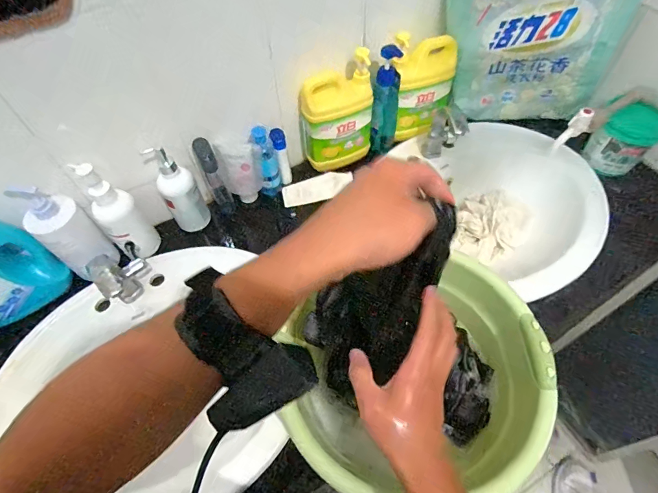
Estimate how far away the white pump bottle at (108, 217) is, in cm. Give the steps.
Edge pixels: (81, 163), (148, 257)
Physical size ~ 20.9 cm
Apparent size = sqrt((148 - 81)**2 + (257 - 163)**2) = 115 px
Focal length ~ 380 px
Depth = focal length * physical size / apparent size = 380 * 20.9 / 115 = 69.1 cm
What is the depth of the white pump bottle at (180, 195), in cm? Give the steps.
Edge pixels: (158, 148), (199, 231)
Physical size ~ 17.8 cm
Apparent size = sqrt((199 - 158)**2 + (231 - 148)**2) = 93 px
Depth = focal length * physical size / apparent size = 380 * 17.8 / 93 = 72.7 cm
